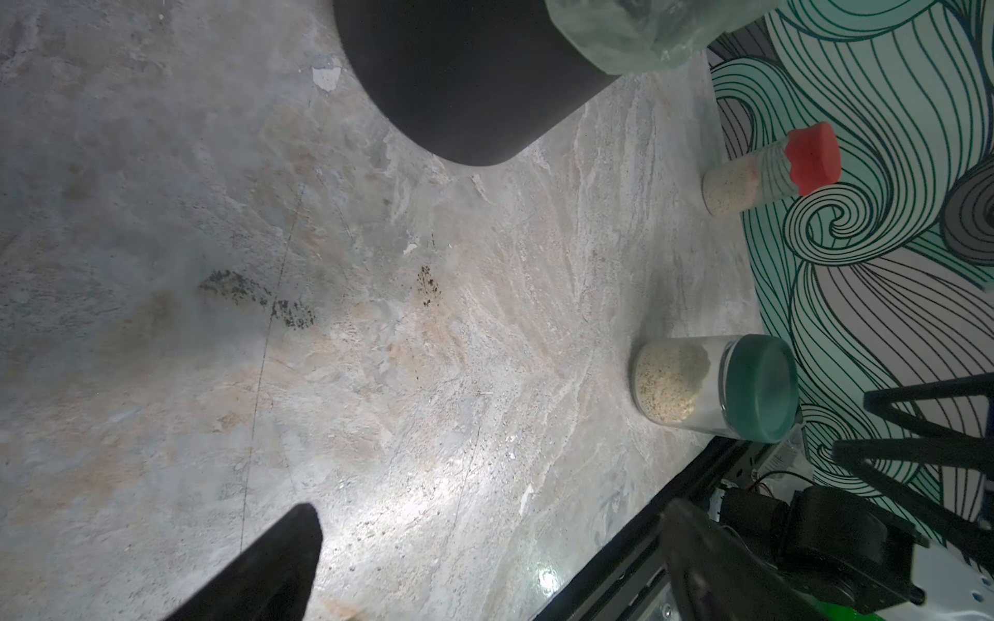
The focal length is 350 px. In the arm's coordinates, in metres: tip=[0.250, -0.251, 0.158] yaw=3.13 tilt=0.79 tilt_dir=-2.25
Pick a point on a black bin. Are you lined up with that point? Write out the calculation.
Black bin: pixel (473, 79)
Where the gripper would land if lowered straight down: (363, 427)
Gap right in the image ≈ 0.033 m
Gap up in the image ≈ 0.185 m
Image right, in the arm's axes = (cos(yaw), sin(yaw)) = (cos(3.13), sin(3.13)) = (-1.000, 0.012)
Image up, in the arm's axes = (-sin(yaw), cos(yaw)) = (-0.012, -1.000)
Move = gap right × image right + gap up × image up = 0.033 × (-1.000, 0.012) + 0.185 × (-0.012, -1.000) = (-0.035, -0.185) m
New position = tip + move = (0.250, -0.251) + (-0.035, -0.185) = (0.215, -0.436) m
Length of the move = √((-0.035)² + (-0.185)²) = 0.188 m
Lined up (within 0.02 m)? 0.188 ≥ 0.02, so no
